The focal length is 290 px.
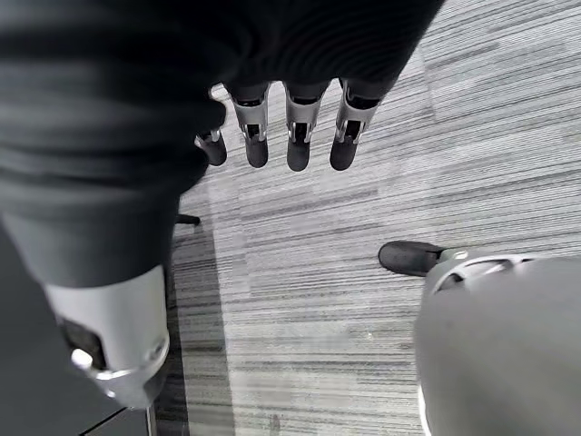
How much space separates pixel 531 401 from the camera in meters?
0.137

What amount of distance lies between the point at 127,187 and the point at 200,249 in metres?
0.749

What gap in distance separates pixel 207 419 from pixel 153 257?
2.769 ft

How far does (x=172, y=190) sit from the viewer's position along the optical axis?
69 millimetres

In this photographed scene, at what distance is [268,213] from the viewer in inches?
28.11

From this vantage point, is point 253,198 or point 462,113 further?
point 253,198

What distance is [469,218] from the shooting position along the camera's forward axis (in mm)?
567

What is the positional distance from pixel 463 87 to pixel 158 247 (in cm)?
71.3

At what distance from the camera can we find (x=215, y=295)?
2.492ft

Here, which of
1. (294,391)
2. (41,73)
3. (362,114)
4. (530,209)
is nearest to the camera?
(41,73)

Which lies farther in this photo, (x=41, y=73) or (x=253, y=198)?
(x=253, y=198)

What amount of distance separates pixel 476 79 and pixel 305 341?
65.7cm

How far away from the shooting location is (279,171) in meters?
0.709

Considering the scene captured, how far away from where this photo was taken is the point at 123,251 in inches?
2.64

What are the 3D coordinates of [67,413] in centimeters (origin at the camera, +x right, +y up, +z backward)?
(-27.5, -24.0, -37.6)

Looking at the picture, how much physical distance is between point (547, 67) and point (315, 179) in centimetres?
48.0

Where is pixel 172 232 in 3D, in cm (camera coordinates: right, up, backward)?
(-3.0, 0.0, -8.2)

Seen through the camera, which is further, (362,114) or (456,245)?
(456,245)

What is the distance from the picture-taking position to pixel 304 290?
67.0 cm

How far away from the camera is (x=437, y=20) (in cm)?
60.3

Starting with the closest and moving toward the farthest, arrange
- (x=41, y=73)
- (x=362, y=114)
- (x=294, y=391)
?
(x=41, y=73), (x=362, y=114), (x=294, y=391)

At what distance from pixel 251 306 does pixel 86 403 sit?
381mm

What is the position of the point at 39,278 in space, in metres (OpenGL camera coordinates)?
(-0.054, -0.011, -0.066)
